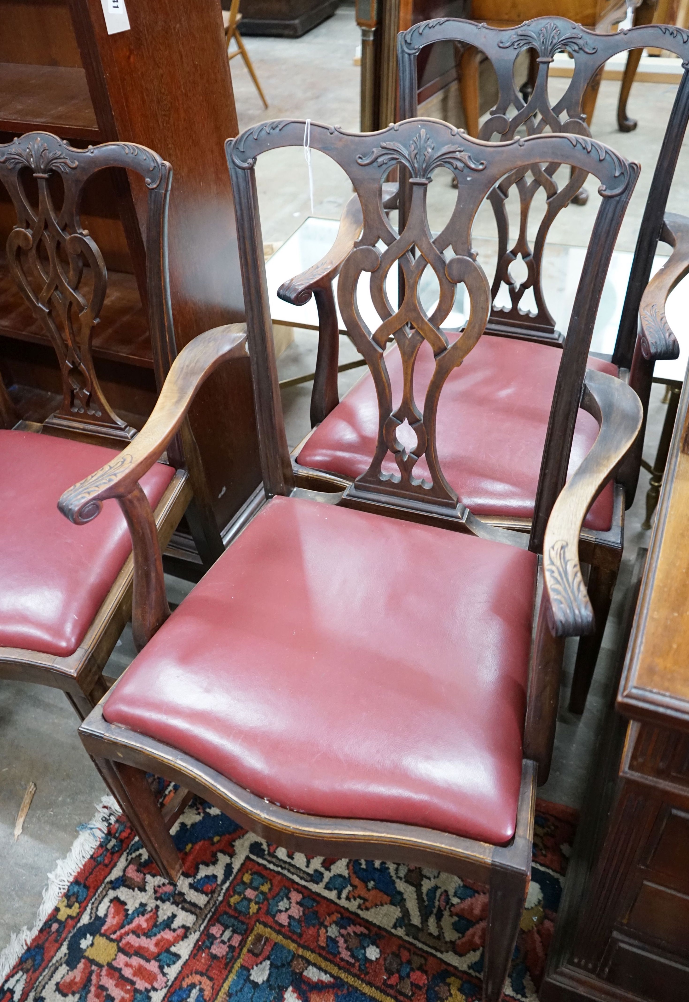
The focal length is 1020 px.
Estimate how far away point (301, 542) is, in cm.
156.0
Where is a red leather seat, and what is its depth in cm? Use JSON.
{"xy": [350, 668], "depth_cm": 137.4}
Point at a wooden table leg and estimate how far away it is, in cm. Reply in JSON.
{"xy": [470, 88], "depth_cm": 367.7}
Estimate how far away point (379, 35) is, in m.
3.092
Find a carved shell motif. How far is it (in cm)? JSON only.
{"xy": [421, 156], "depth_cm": 136.0}
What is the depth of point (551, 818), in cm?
175.8
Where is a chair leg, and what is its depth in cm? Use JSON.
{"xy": [595, 638], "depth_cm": 175.3}
